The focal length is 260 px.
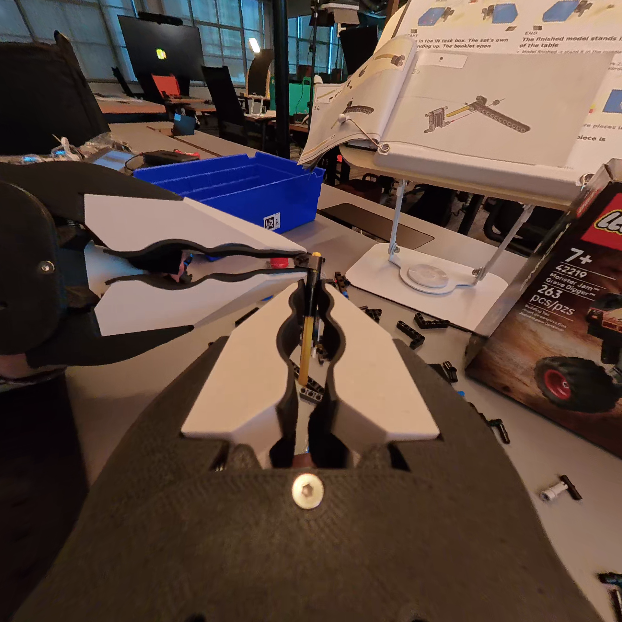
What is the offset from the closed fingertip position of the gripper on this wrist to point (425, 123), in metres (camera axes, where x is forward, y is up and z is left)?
(0.144, 0.198, -0.130)

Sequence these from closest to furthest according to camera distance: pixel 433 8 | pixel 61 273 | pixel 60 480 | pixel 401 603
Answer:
pixel 401 603 < pixel 61 273 < pixel 60 480 < pixel 433 8

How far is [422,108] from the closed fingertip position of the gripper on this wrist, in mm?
293

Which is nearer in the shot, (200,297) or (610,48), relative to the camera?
(200,297)

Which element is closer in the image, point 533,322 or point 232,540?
point 232,540

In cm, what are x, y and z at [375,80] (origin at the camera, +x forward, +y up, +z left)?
(31.5, 27.8, -7.8)

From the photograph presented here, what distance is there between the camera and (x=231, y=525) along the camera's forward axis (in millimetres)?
45

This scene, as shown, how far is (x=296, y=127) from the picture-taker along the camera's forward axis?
218.9 centimetres

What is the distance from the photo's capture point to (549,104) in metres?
0.260

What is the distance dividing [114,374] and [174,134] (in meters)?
1.467

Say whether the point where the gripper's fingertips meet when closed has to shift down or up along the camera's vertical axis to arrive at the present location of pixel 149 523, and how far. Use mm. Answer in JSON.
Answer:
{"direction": "down", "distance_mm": 51}

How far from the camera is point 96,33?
15.585ft

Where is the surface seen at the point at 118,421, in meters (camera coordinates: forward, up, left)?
(0.230, -0.098, 0.170)

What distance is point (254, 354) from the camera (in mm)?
86

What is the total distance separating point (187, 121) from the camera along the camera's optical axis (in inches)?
47.98

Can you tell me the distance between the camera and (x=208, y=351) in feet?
0.287

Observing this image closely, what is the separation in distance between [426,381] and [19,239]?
0.166 metres

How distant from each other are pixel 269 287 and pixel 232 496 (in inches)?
3.98

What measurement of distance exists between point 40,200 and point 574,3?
498mm

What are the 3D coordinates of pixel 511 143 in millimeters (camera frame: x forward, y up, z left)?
(266, 170, -204)

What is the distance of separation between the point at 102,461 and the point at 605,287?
387 mm

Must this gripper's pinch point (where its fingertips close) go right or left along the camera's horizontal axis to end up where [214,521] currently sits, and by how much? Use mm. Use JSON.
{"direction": "left", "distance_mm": 17}

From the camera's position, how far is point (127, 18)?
4265mm

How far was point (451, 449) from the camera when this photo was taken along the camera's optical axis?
0.198 ft

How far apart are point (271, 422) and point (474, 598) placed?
48mm

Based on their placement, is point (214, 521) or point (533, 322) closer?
point (214, 521)

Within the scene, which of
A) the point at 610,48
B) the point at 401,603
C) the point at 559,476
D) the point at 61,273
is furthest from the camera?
the point at 610,48
